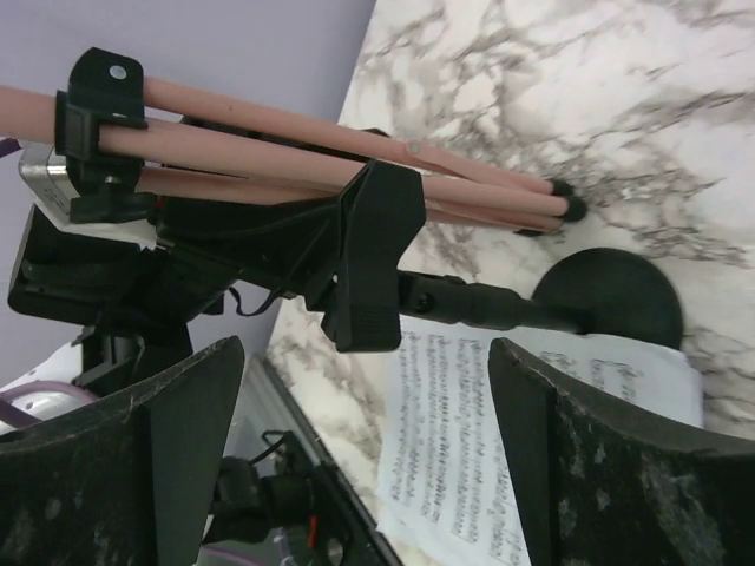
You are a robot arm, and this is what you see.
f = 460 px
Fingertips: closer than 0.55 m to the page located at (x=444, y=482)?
yep
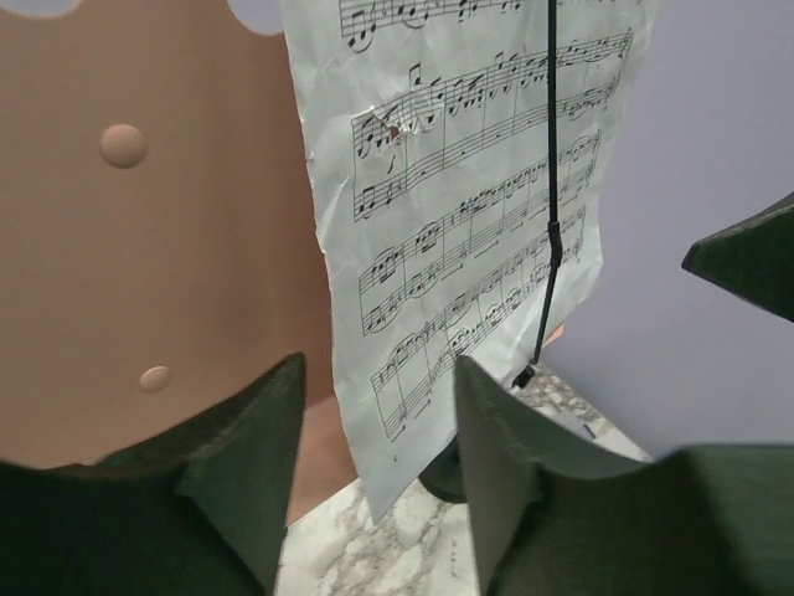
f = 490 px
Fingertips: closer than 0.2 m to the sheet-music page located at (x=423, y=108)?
yep
